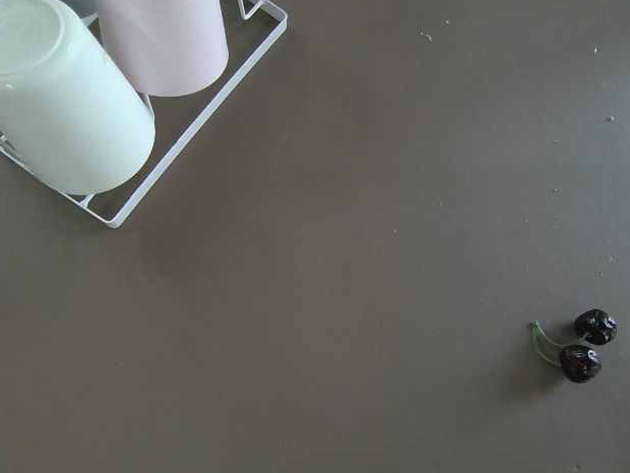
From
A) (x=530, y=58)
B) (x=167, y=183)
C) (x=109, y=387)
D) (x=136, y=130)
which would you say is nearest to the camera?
(x=136, y=130)

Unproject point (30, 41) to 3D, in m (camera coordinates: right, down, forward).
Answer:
(-0.123, -0.085, 0.206)

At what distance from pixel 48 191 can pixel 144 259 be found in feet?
0.292

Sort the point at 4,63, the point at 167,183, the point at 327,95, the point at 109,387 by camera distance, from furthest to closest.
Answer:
the point at 327,95
the point at 167,183
the point at 109,387
the point at 4,63

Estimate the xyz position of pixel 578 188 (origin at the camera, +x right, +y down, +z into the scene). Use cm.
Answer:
(22.9, -4.1, 40.9)

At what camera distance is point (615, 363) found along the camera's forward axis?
374 mm

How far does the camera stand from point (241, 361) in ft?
1.116

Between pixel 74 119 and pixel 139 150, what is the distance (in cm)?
4.7

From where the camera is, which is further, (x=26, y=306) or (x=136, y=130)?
(x=26, y=306)

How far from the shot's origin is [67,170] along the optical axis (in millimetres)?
251

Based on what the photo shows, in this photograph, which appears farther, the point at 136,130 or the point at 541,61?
the point at 541,61

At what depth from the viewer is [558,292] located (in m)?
0.383

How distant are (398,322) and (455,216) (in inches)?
4.00

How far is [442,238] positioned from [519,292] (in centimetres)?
7.5

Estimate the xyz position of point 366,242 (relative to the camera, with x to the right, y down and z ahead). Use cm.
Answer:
(4.1, 0.5, 37.3)

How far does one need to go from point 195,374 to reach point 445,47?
34.9cm

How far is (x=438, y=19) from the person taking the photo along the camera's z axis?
1.424 feet

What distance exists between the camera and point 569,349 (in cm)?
35.3

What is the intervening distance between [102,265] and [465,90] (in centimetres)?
33.4

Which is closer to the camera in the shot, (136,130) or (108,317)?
(136,130)

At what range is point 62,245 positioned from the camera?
13.59 inches

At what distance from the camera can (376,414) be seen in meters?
0.342

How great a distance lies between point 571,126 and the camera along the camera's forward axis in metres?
0.424
